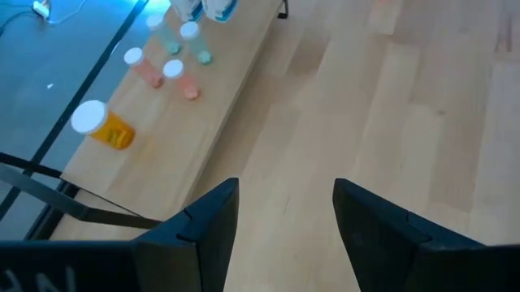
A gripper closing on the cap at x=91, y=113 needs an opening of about 0.05 m.
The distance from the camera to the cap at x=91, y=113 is 0.32 m.
